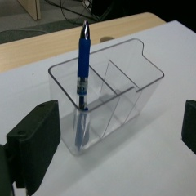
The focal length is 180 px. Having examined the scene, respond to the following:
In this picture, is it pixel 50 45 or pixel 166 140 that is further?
pixel 50 45

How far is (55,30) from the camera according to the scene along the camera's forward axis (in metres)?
1.578

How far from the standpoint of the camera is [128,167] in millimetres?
224

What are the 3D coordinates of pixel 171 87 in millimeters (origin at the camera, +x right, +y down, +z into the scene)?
(141, -21, 335)

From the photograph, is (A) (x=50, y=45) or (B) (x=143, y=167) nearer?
(B) (x=143, y=167)

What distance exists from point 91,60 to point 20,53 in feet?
0.695

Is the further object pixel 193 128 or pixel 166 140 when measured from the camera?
pixel 166 140

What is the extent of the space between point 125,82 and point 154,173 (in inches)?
4.89

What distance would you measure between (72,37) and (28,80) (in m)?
0.178

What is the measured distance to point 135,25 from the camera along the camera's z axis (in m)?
0.502

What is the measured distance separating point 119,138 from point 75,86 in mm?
98

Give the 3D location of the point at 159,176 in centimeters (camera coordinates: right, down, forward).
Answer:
(8.0, 10.2, 22.4)

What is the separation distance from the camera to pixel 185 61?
39.7 cm

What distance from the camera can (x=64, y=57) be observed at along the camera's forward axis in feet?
1.100

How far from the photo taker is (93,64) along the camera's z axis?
213 mm

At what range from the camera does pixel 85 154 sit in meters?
0.227

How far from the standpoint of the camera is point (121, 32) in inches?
18.36
